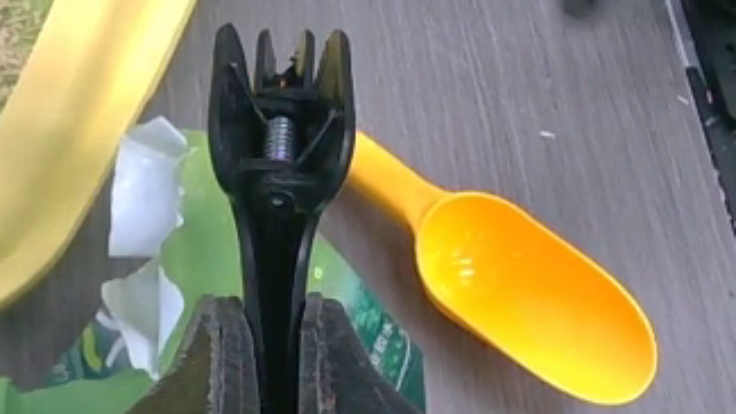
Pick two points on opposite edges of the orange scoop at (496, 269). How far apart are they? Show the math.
True span ≈ 5.9 cm
Opposite edges: (460, 322), (532, 217)
Span in the image = √((532 − 460)² + (322 − 217)²) = 127 px
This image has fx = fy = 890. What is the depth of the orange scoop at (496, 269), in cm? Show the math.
Distance from the camera = focal length × true span ÷ span in the image = 890 × 5.9 ÷ 127 = 41.3 cm
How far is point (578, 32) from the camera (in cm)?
52.1
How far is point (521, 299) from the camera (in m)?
0.418
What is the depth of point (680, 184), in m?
0.490
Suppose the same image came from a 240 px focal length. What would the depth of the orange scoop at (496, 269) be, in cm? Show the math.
Distance from the camera = focal length × true span ÷ span in the image = 240 × 5.9 ÷ 127 = 11.1 cm
